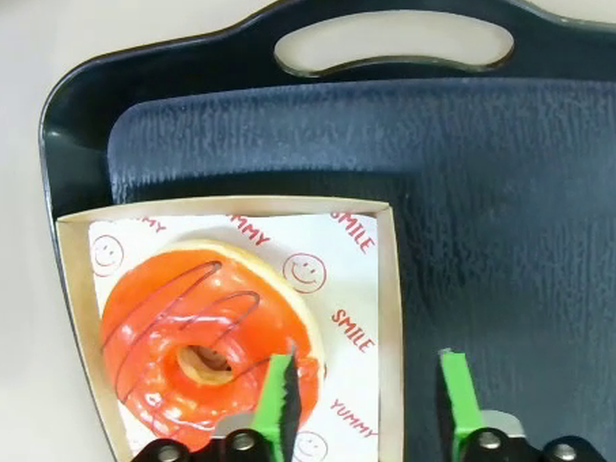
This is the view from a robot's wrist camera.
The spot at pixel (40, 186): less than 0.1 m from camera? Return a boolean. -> false
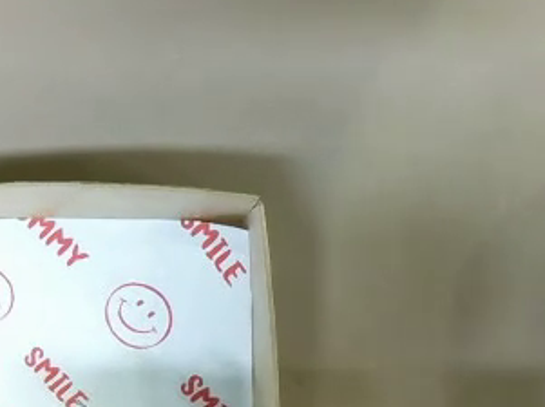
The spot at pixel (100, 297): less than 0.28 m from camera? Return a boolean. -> true
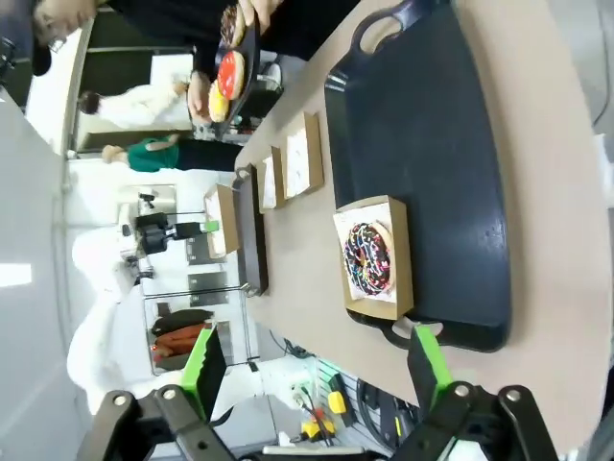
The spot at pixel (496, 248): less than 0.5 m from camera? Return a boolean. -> true
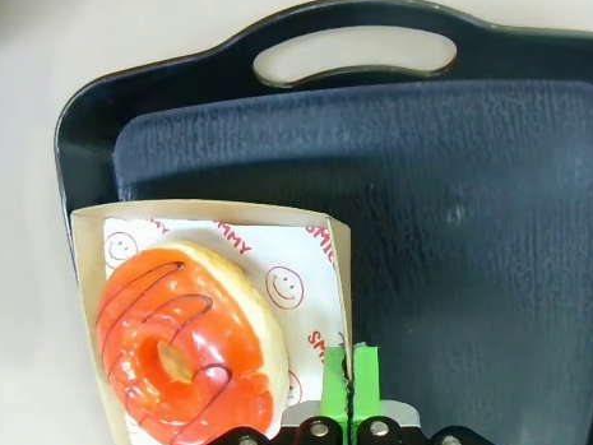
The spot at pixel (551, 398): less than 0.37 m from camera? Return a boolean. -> true
